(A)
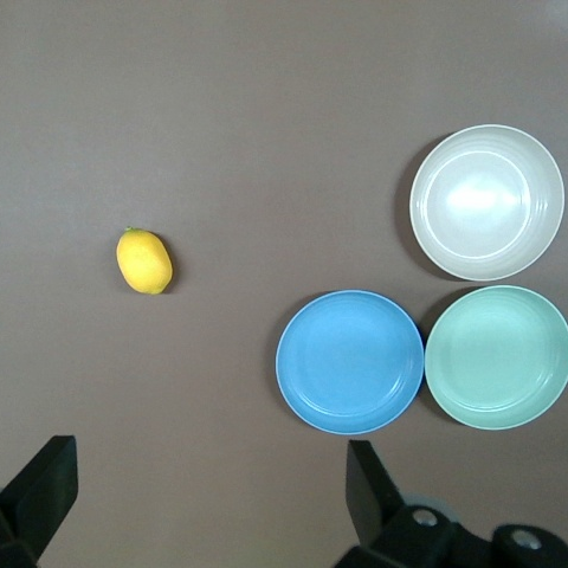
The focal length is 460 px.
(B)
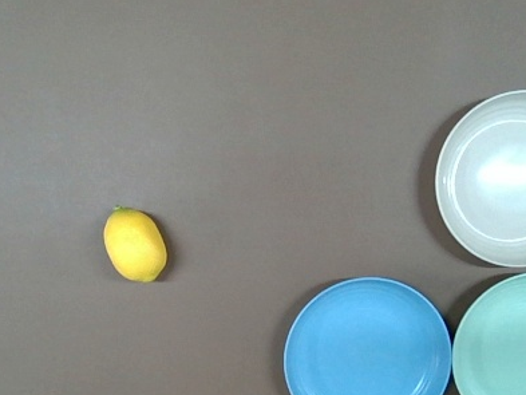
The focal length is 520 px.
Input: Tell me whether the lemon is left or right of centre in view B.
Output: Left.
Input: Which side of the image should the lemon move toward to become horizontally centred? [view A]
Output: Right.
